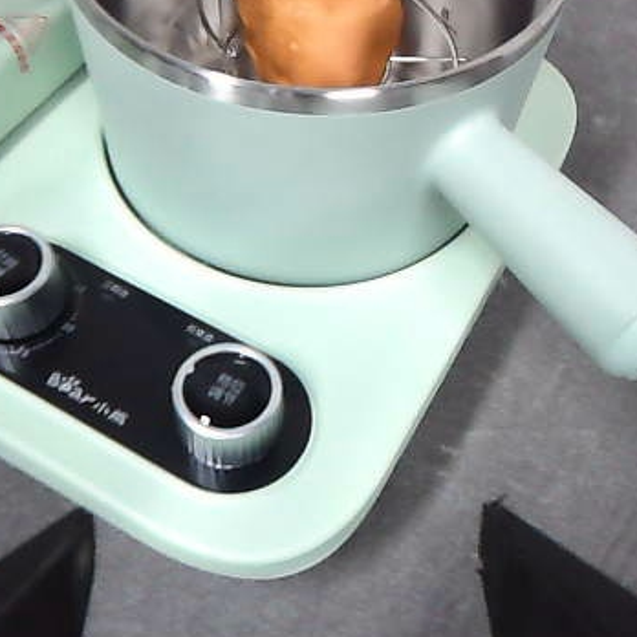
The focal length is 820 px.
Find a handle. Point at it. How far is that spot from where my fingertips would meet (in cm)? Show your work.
Where the fingertips would meet: at (290, 534), depth ≈ 12.3 cm
Handle: at (628, 306), depth ≈ 20.6 cm
Ahead = object depth - fingertip depth = 20.6 - 12.3 = 8.3 cm
Right of the fingertips ≈ 8.5 cm
Down from the fingertips ≈ -3.7 cm
Distance = √(ahead² + right² + down²) = √(8.3² + 8.5² + (-3.7)²) = 12.4 cm
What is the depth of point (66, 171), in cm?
31.2
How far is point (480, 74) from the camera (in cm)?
22.6
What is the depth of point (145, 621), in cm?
28.0
